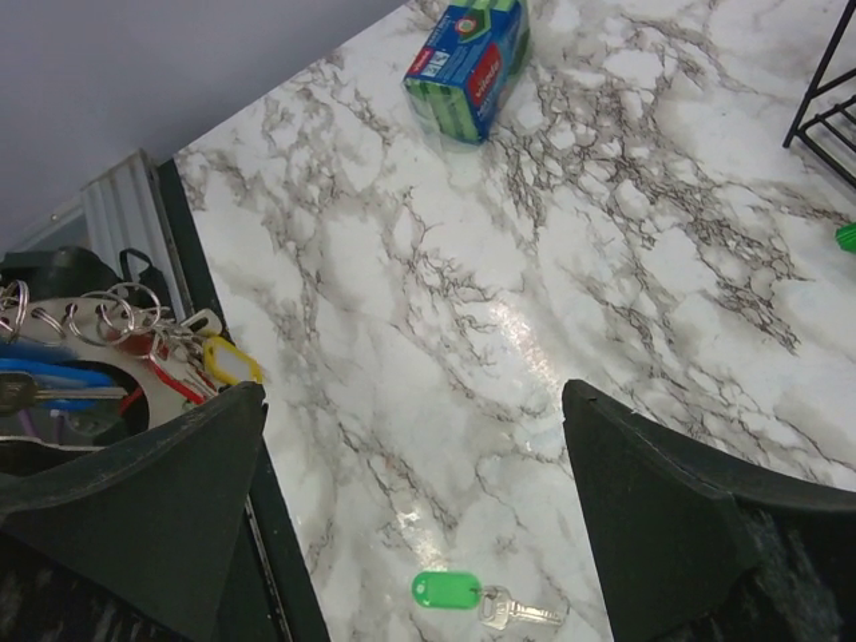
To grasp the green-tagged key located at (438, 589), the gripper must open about 2.2 cm.
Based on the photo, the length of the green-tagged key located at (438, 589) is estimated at 4.8 cm.
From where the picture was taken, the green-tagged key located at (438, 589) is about 35.7 cm away.
